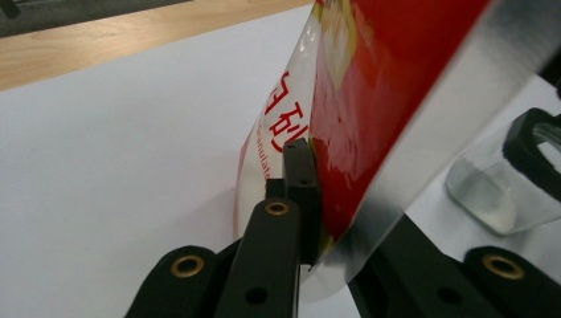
Which is nearer to the camera, would you say: pixel (57, 134) or pixel (496, 188)? Answer in a sentence. Answer: Pixel (57, 134) is closer to the camera.
How far from the camera would you say pixel (28, 220) is? Report lengths in centimeters. Answer in a sentence. Answer: The camera is 17.4 cm from pixel (28, 220).
For pixel (222, 196) and pixel (197, 273), which is farther from the camera? Tell me briefly. Answer: Probably pixel (222, 196).
What is the distance between the camera and pixel (540, 146)? Report lengths in centimeters. Tell me briefly. Answer: Looks like 24.9 cm.
i need the depth for pixel (90, 47)
Report lengths in centimeters. Answer in a sentence. Answer: I'd estimate 27.9 cm.
